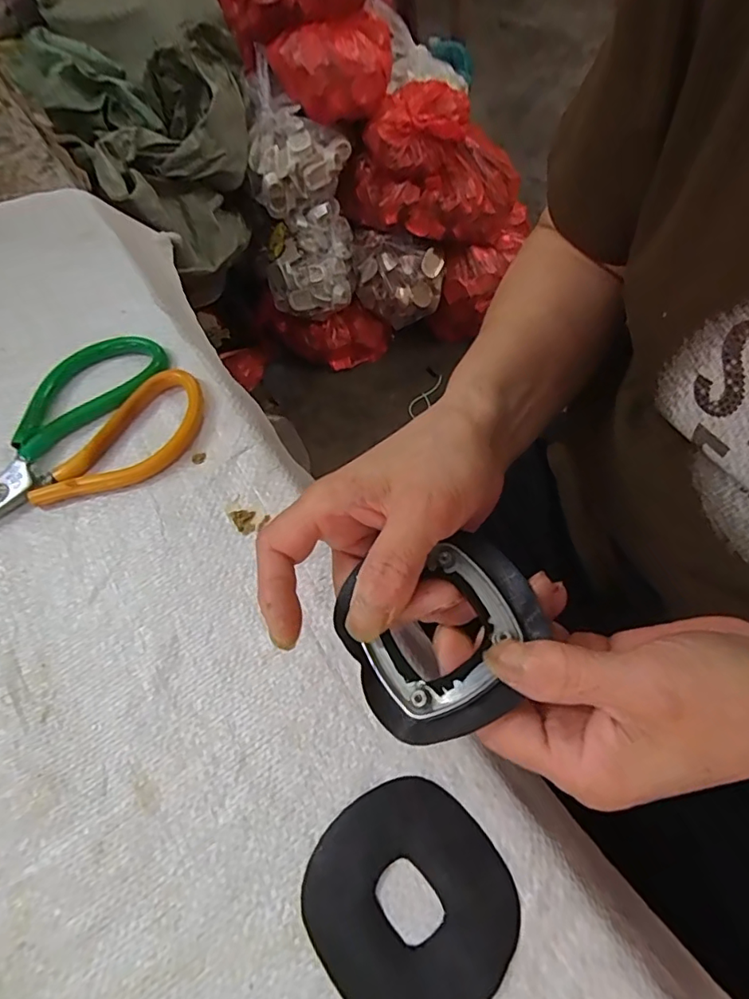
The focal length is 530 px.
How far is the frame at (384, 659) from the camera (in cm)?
20.6
